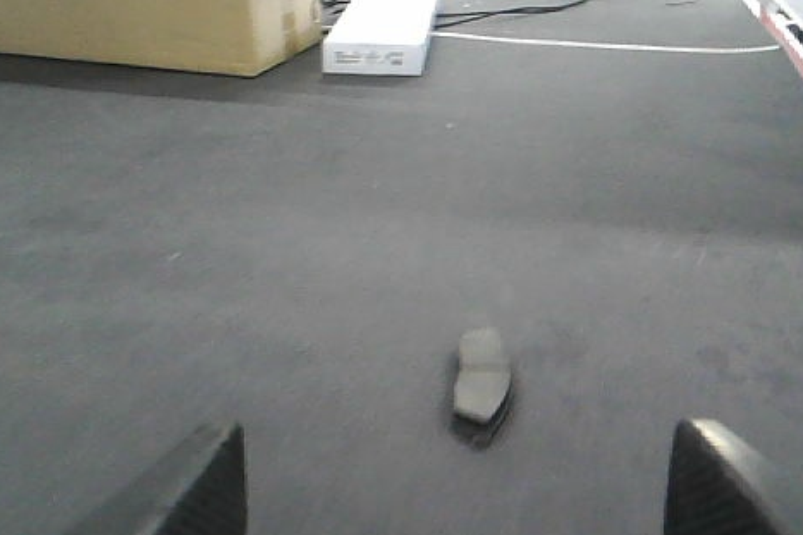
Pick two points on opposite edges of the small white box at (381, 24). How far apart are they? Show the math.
True size ≈ 14.8 cm
Endpoints: (336, 23), (433, 26)
Size in the image = √((433 − 336)² + (26 − 23)²) = 97 px
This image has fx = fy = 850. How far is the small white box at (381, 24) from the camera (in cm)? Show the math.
Distance from the camera = focal length × true size ÷ size in the image = 850 × 14.8 ÷ 97 = 129.7 cm
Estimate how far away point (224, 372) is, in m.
0.549
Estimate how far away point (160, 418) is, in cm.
50.5
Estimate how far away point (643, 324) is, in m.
0.613
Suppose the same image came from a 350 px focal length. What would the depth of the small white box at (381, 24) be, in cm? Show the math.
Distance from the camera = focal length × true size ÷ size in the image = 350 × 14.8 ÷ 97 = 53.4 cm
